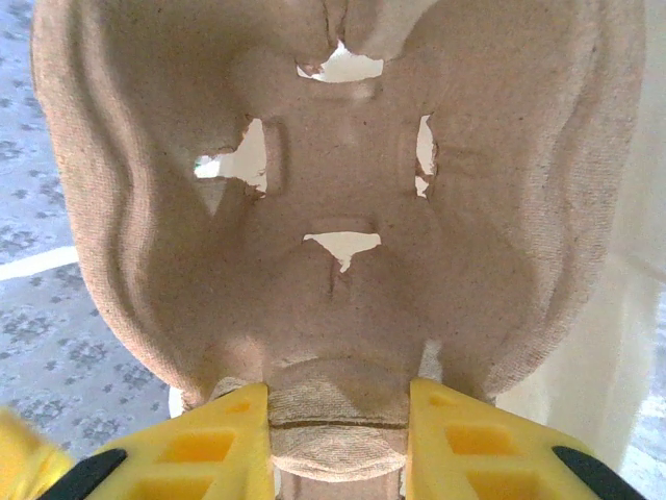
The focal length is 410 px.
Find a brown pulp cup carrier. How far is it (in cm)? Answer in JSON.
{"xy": [333, 188], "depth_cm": 11.4}
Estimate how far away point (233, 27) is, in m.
0.088
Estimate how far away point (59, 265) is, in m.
0.558
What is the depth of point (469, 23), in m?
0.084
